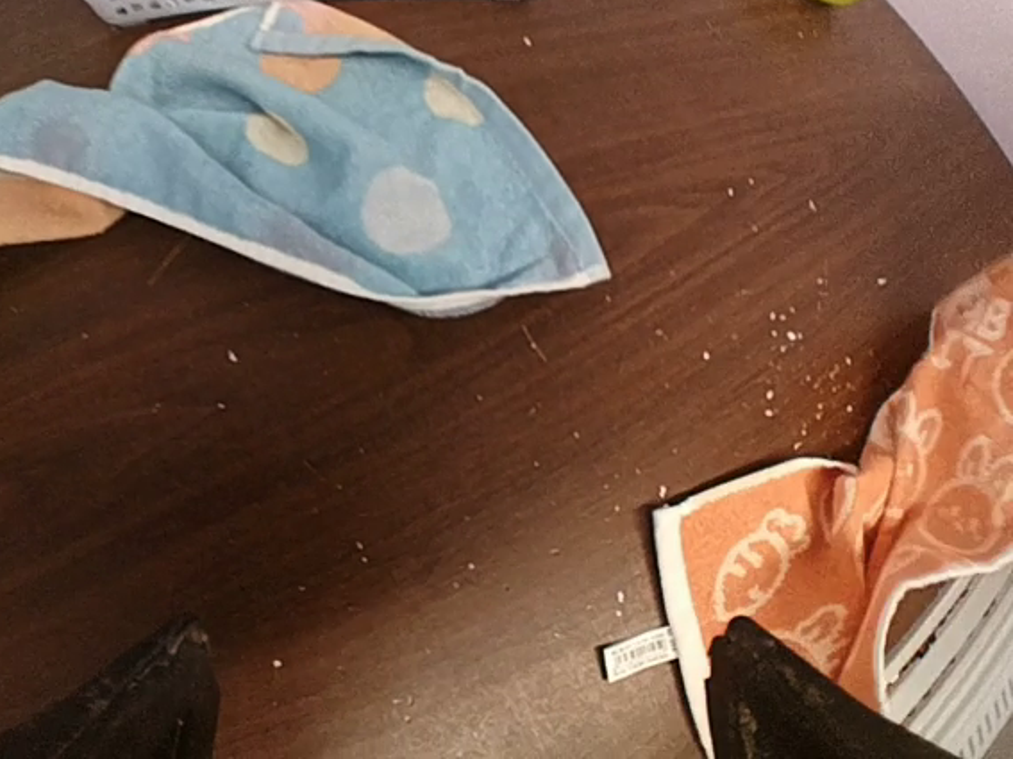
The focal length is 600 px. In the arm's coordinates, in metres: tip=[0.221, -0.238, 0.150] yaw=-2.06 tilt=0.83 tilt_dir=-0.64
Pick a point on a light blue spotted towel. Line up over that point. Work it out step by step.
Light blue spotted towel: at (288, 134)
Where the gripper would land: (404, 617)
Offset right in the picture ≈ -0.065 m
Offset up in the picture ≈ 0.205 m
Picture right, in the arm's axes = (cos(yaw), sin(yaw)) = (cos(-2.06), sin(-2.06)) = (-0.470, -0.883)
Picture up, in the arm's axes = (-sin(yaw), cos(yaw)) = (0.883, -0.470)
Move = offset right × picture right + offset up × picture up = -0.065 × (-0.470, -0.883) + 0.205 × (0.883, -0.470) = (0.212, -0.039) m
Goal = tip + move = (0.221, -0.238) + (0.212, -0.039) = (0.433, -0.277) m
Distance to move = √(0.212² + (-0.039)²) = 0.216 m
Lined up before the move (within 0.02 m)? 0.216 ≥ 0.02, so no
